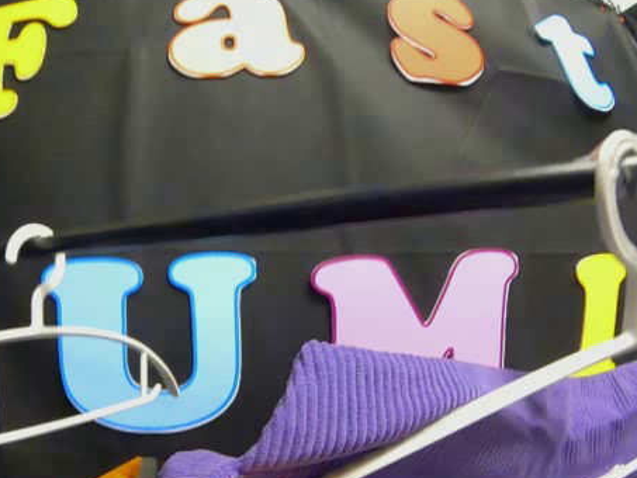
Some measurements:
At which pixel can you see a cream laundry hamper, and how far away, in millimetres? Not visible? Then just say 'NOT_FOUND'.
NOT_FOUND

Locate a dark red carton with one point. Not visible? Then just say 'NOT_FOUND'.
NOT_FOUND

Is the rail located at column 362, row 204 nearer to the point the photo was taken from than the point at column 30, row 26? Answer yes or no. Not visible? Then just say 'NOT_FOUND'.
Yes.

